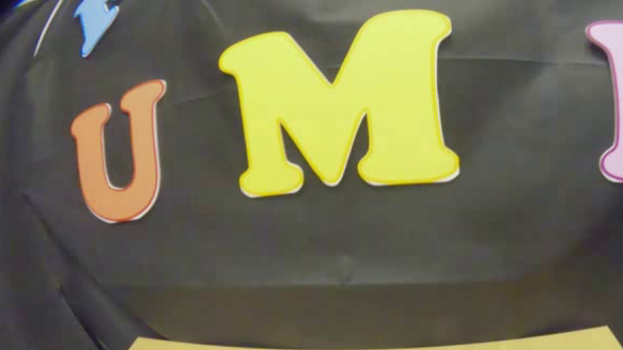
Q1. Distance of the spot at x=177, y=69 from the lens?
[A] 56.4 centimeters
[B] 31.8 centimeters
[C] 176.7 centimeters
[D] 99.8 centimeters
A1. A

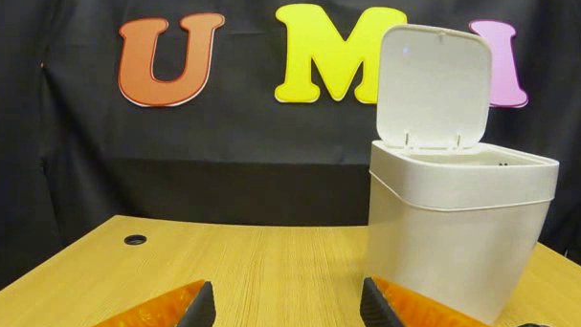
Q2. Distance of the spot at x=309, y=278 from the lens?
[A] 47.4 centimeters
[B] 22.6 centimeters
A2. A

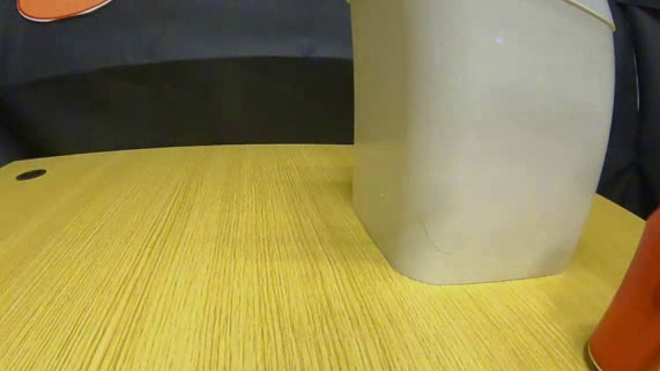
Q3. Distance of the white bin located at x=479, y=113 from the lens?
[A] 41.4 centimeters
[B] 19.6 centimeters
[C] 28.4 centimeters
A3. B

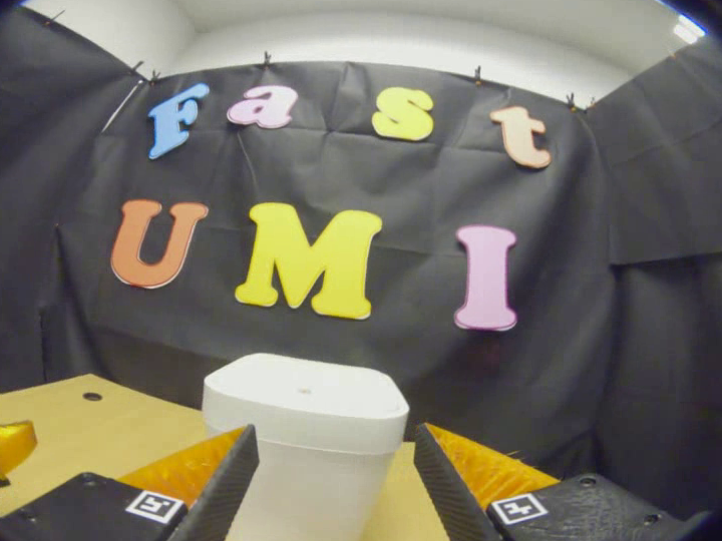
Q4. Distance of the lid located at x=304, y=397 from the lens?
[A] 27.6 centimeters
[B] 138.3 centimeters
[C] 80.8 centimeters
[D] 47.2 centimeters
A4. A

